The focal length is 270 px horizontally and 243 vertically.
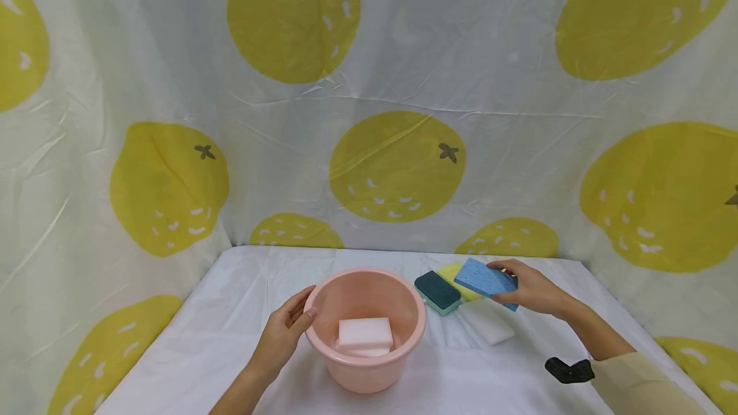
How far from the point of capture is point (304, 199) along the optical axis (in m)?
0.705

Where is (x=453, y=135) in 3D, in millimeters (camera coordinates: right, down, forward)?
(201, -176, 600)

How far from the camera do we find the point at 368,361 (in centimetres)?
36.0

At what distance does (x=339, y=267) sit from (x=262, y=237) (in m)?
0.259

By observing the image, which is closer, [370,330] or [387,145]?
[370,330]

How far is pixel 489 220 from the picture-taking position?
2.337 feet

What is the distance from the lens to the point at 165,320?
57.7 centimetres

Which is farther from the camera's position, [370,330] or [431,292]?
[431,292]

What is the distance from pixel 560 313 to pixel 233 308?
643mm

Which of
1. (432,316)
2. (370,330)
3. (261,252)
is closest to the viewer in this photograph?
(370,330)

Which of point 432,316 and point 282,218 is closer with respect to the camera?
point 432,316

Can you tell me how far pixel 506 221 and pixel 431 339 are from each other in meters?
0.392

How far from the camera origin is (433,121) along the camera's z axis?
591 millimetres

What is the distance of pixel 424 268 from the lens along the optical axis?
2.358ft

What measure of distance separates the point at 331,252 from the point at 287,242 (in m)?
0.137

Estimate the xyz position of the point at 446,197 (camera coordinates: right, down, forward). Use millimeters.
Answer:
(214, -27, 694)

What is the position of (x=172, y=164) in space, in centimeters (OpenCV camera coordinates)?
(-41.4, -10.4, 58.9)

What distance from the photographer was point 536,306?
44.9cm

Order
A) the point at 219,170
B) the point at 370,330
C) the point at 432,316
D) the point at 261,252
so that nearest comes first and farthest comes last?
1. the point at 370,330
2. the point at 432,316
3. the point at 219,170
4. the point at 261,252

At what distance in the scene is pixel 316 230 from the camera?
76.4 cm

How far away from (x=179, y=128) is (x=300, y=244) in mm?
437

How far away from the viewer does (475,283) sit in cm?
52.4

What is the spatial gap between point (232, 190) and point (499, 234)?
733mm
